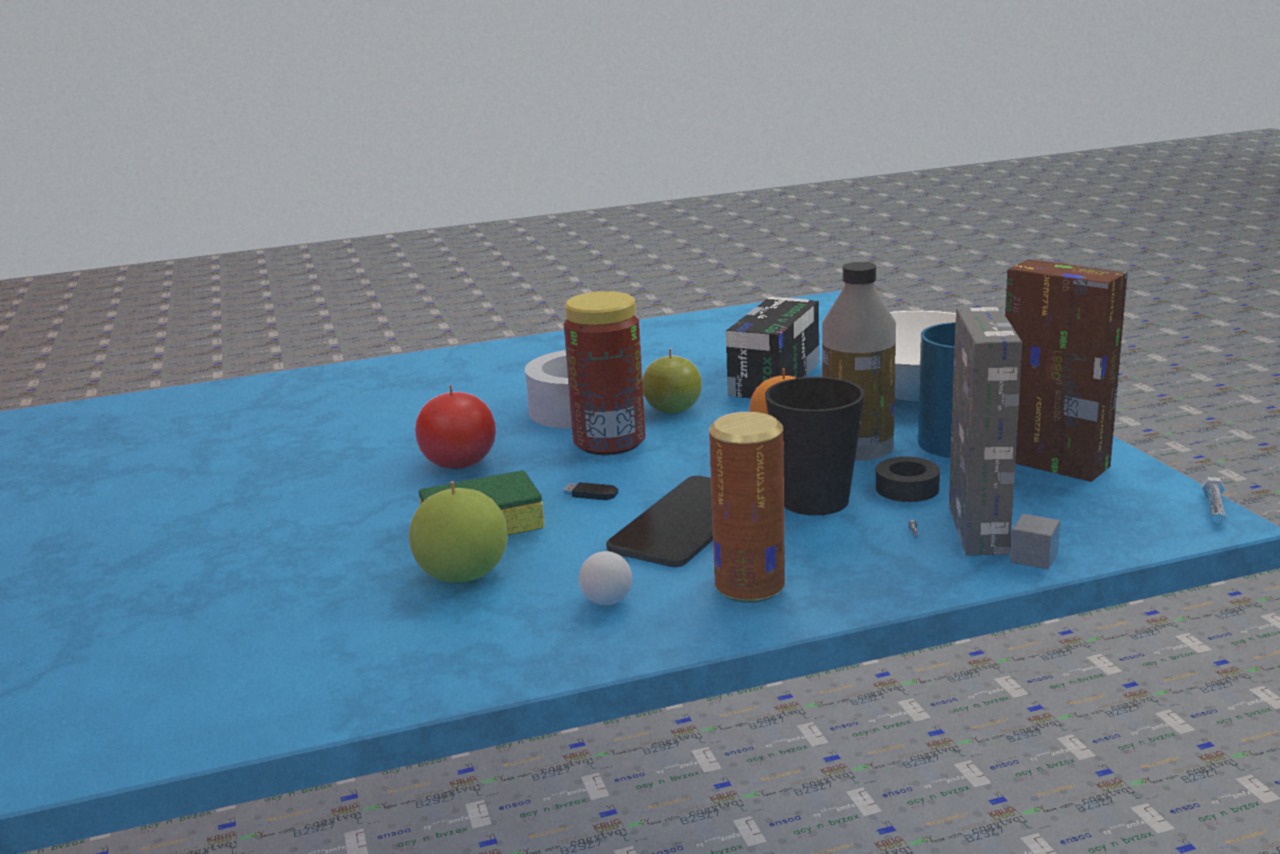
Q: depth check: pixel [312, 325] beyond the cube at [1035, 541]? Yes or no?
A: Yes
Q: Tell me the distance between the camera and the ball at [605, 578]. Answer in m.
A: 0.94 metres
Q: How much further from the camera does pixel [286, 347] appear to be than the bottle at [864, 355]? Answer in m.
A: 2.83 metres
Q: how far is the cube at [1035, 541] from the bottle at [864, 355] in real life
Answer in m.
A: 0.25 metres
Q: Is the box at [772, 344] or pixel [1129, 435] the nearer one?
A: The box at [772, 344]
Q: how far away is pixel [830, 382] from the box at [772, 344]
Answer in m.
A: 0.22 metres
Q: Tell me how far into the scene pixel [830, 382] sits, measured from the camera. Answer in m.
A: 1.11 metres
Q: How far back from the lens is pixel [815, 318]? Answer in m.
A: 1.41 metres
